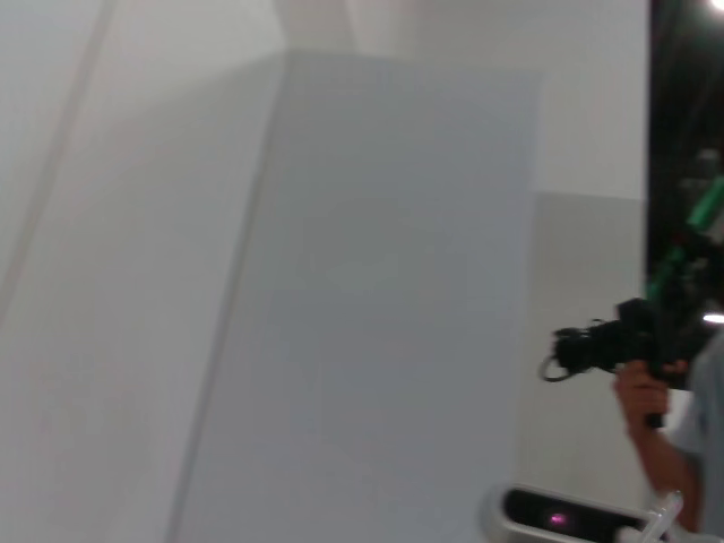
Of the two, the spot at pixel [365, 293] and the spot at pixel [132, 233], the farther is the spot at pixel [365, 293].
In this image, the depth of the spot at pixel [541, 35] is roughly 75.4 inches.
The spot at pixel [609, 127] is at a depth of 70.2 inches.
Comparing how far the spot at pixel [584, 153] and the spot at pixel [61, 493] are from the camera, the farther is the spot at pixel [584, 153].
